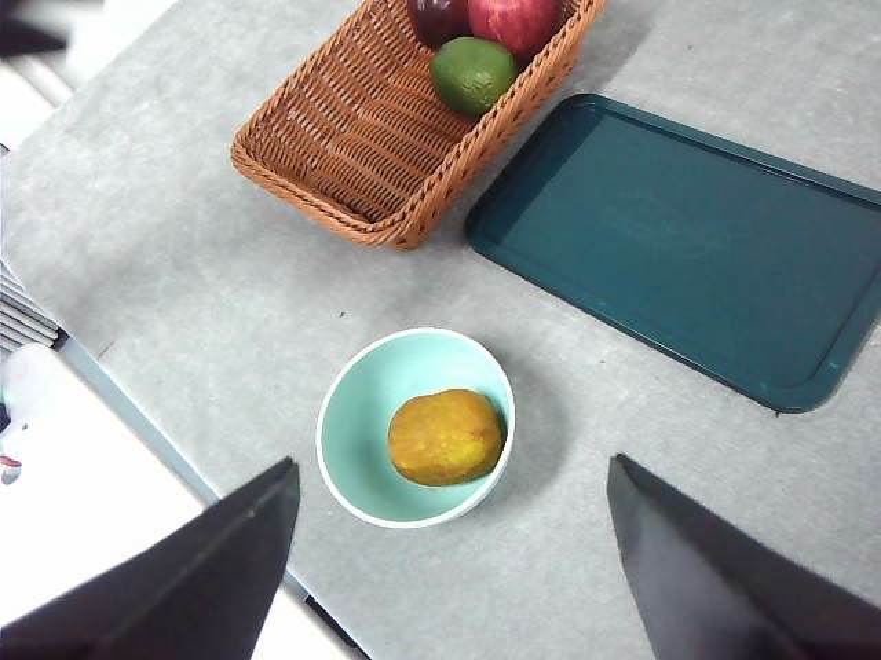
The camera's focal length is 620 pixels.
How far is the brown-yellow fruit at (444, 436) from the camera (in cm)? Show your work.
Actual size ≈ 5.6 cm
Edges: (438, 392), (452, 484)
Size in the image = sqrt((452 - 438)^2 + (484 - 392)^2) = 93 px
Distance = focal length * actual size / size in the image = 620 * 5.6 / 93 = 37.3 cm
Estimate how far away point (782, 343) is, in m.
0.37
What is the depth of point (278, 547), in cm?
10.9
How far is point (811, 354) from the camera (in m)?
0.37
